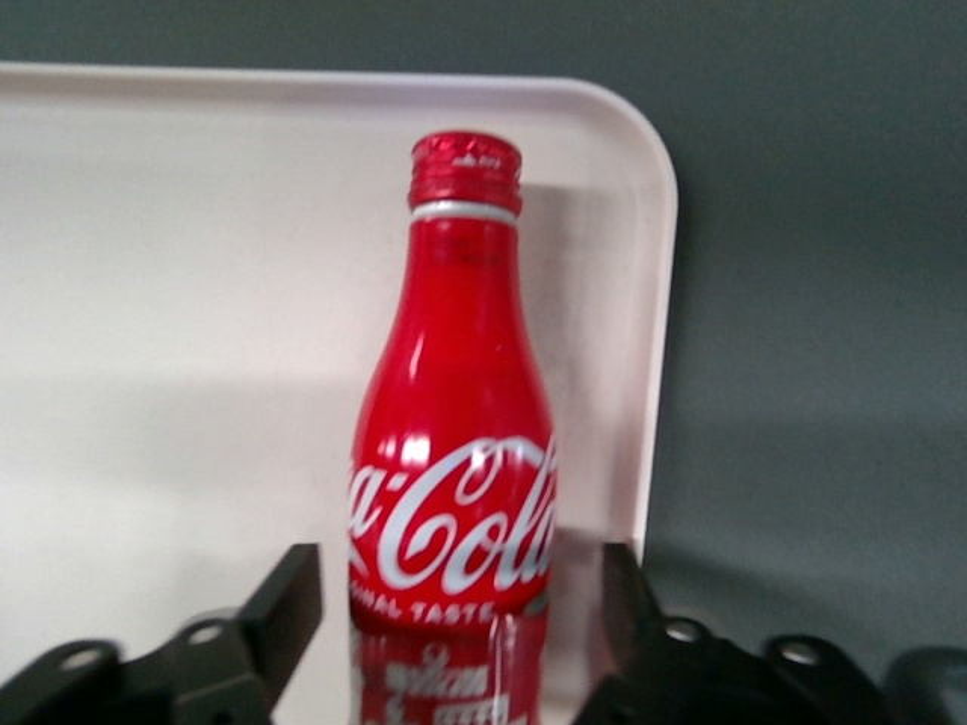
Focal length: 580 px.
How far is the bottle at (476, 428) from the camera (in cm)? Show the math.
Actual span ≈ 4.7 cm
Edges: (357, 428), (550, 428)
Span in pixels = 550 - 357 = 193 px
Distance from the camera = focal length · actual span / span in pixels = 580 · 4.7 / 193 = 14.1 cm
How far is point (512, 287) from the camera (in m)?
0.145
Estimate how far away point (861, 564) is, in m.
0.166
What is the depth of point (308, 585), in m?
0.134
